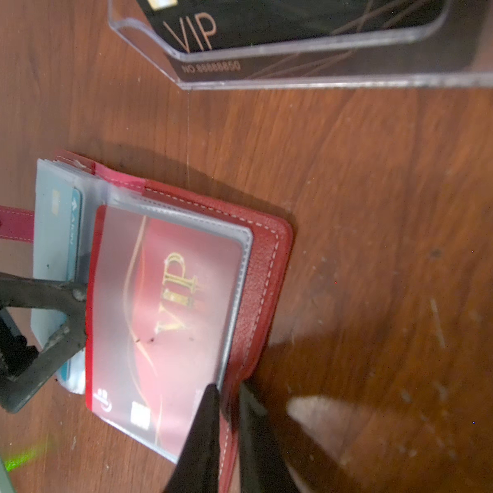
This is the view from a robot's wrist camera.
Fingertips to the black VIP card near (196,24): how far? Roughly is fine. 11 cm.
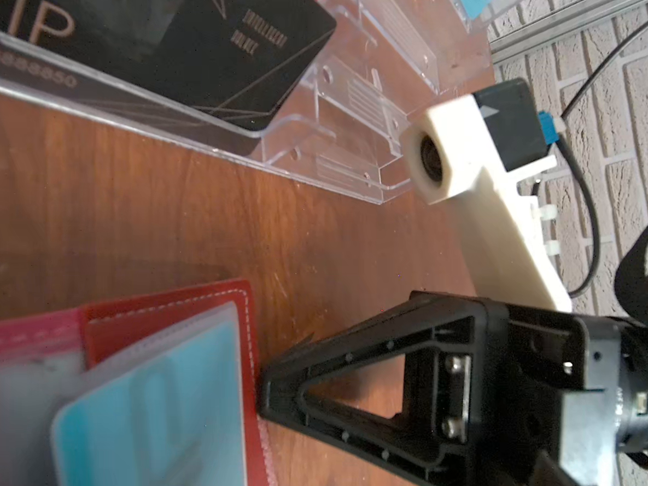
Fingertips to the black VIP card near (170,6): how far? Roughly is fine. 12 cm.
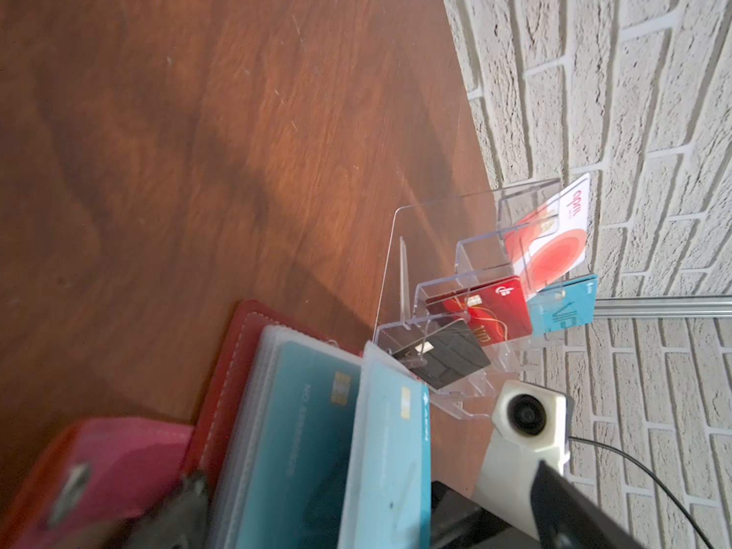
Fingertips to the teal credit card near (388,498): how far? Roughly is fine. 1 cm.
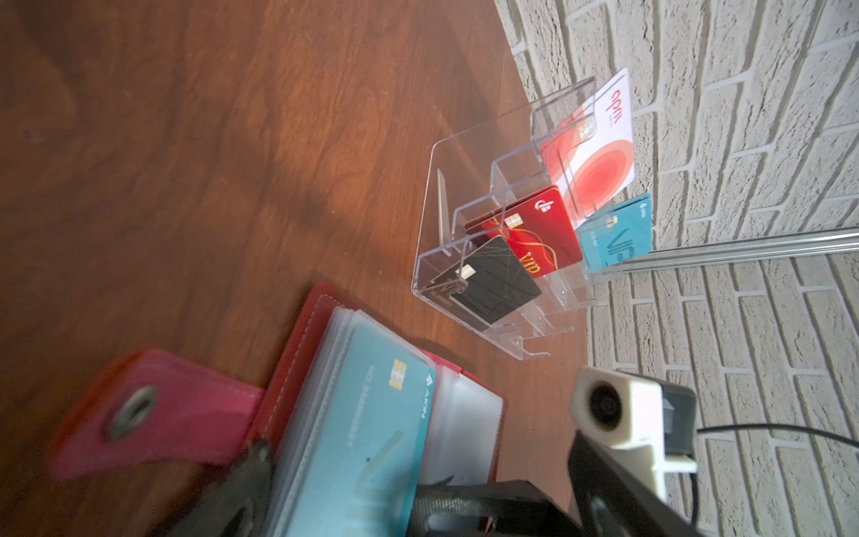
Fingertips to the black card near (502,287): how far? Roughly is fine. 12 cm.
